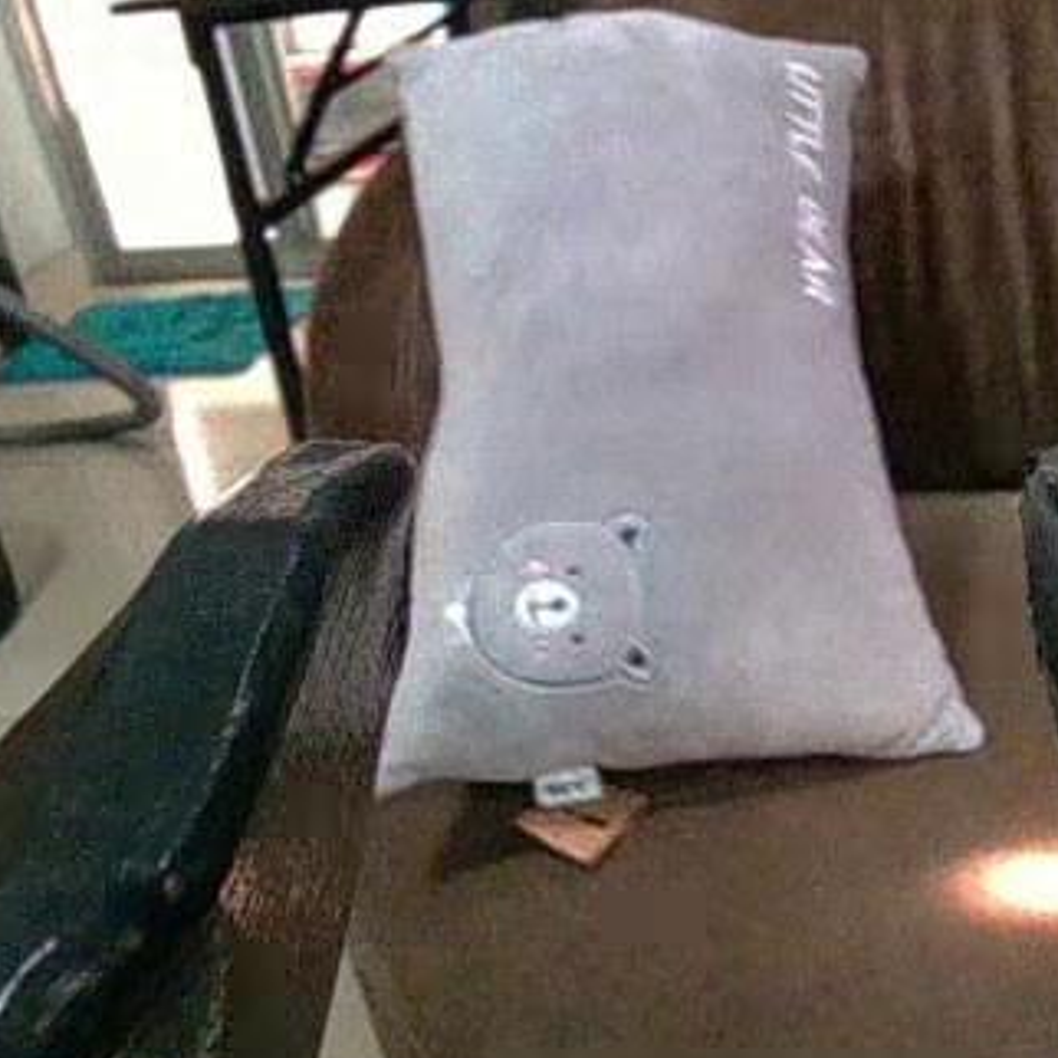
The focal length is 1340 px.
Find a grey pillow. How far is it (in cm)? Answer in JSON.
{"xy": [635, 432], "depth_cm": 60.1}
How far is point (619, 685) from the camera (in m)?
0.573
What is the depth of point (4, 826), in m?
0.062
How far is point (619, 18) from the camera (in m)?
0.716
